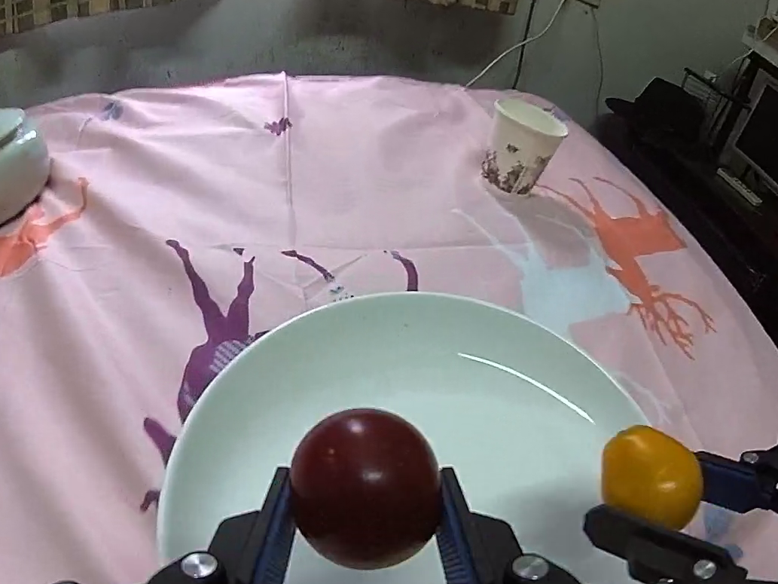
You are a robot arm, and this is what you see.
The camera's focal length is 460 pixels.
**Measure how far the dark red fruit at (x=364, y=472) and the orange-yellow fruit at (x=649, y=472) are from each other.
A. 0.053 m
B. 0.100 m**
B. 0.100 m

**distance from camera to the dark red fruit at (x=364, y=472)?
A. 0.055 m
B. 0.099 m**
B. 0.099 m

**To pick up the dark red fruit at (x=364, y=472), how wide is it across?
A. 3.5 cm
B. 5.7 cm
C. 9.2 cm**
A. 3.5 cm

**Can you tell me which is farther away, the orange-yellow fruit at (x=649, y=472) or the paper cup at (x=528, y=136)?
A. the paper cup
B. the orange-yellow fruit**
A. the paper cup

